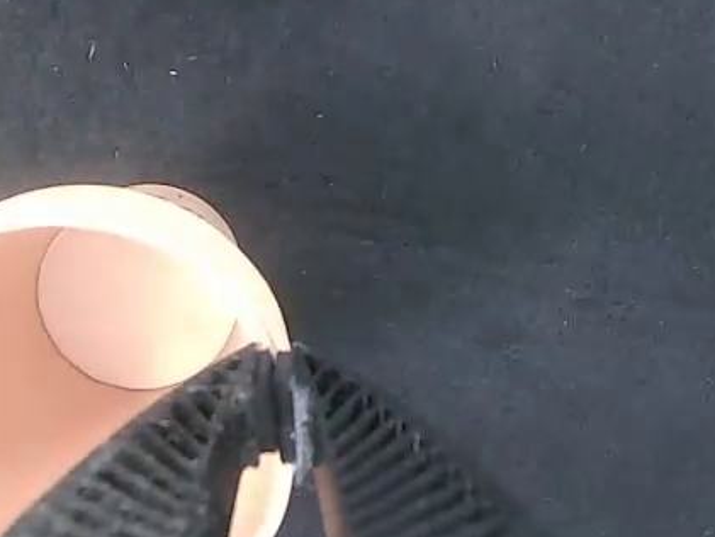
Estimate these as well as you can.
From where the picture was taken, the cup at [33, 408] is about 17.8 cm away.
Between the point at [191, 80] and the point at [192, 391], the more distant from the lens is the point at [191, 80].
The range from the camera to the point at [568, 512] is 27.5 cm.
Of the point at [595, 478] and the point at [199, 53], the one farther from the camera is the point at [595, 478].
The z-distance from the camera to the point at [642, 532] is 28.1 cm.
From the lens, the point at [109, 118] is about 21.7 cm away.
